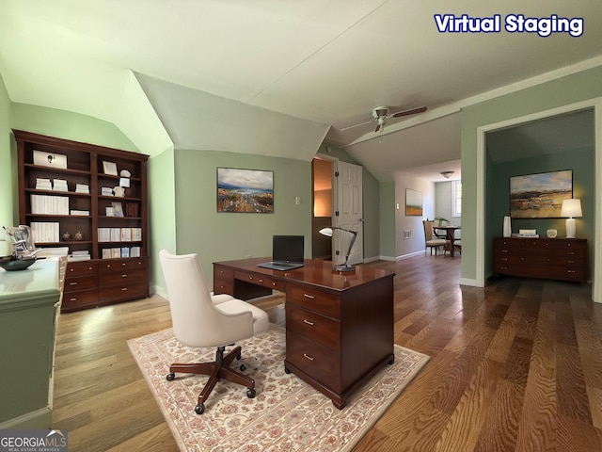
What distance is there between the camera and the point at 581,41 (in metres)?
2.62

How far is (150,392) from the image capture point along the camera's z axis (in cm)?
164

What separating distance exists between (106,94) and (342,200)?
450 centimetres

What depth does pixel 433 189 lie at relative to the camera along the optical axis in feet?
29.7

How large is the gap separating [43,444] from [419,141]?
599 cm

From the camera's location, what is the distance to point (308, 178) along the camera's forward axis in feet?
15.8

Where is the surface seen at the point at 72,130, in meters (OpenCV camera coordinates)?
(-3.23, -1.35, 3.47)

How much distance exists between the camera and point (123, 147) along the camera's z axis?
12.8ft

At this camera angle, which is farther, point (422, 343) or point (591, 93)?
point (591, 93)

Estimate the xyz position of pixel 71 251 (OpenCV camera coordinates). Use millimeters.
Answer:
(-3191, 359, 3398)

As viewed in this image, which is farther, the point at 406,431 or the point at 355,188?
the point at 355,188

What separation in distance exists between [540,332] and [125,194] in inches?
217

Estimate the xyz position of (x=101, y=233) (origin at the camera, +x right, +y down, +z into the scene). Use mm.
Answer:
(-2857, 101, 3500)

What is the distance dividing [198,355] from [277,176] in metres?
3.08

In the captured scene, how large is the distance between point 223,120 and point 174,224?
165 centimetres

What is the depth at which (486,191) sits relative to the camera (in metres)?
4.18

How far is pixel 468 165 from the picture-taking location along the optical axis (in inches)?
156

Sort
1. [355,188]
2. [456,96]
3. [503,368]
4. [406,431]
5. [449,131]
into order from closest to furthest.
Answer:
1. [406,431]
2. [503,368]
3. [456,96]
4. [449,131]
5. [355,188]

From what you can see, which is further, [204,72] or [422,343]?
[204,72]

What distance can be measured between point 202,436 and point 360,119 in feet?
14.8

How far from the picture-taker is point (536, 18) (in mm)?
2279

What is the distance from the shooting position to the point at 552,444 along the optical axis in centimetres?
119

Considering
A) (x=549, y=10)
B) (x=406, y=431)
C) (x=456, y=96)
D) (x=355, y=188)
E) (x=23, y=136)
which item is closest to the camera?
(x=406, y=431)
